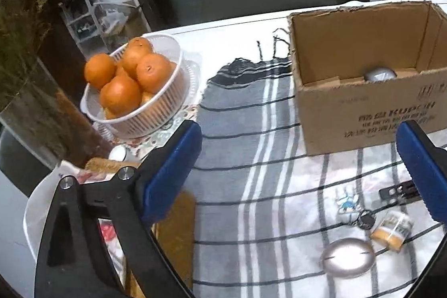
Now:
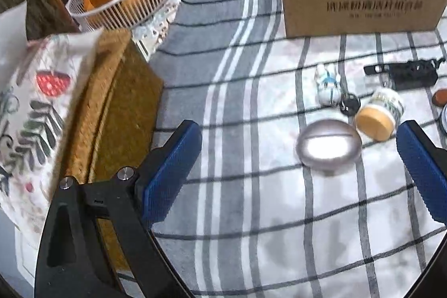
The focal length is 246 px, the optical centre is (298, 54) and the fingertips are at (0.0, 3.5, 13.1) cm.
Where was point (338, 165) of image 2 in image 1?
[355, 273]
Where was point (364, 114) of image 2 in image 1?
[378, 236]
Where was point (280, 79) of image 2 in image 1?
[304, 199]
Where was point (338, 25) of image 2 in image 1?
[355, 143]
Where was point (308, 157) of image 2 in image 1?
[331, 269]
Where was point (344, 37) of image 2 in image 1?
[361, 151]
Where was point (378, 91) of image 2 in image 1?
[391, 214]
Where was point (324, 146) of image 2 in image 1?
[344, 260]
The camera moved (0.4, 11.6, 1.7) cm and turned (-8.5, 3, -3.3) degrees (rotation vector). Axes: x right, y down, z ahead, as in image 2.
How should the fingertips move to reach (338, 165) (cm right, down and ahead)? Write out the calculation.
Match in image 1: (355, 273)
Lens distortion: too large to triangulate
Depth by eye ≈ 20.5 cm
Right of the camera ≈ 3.6 cm
Down from the camera ≈ 10.1 cm
Offset = (right, down, depth) − fingertips = (3.6, 10.1, 20.5) − (0.0, 3.5, 13.1) = (3.6, 6.6, 7.4) cm
Is that point where the fingertips would close? no
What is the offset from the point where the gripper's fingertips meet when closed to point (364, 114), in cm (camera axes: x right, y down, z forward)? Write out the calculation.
Match in image 1: (378, 236)
Lens distortion: too large to triangulate
Depth by eye ≈ 22.3 cm
Right of the camera ≈ 6.2 cm
Down from the camera ≈ 5.7 cm
Offset = (right, down, depth) − fingertips = (6.2, 5.7, 22.3) − (0.0, 3.5, 13.1) = (6.2, 2.2, 9.2) cm
Is that point where the fingertips would close? no
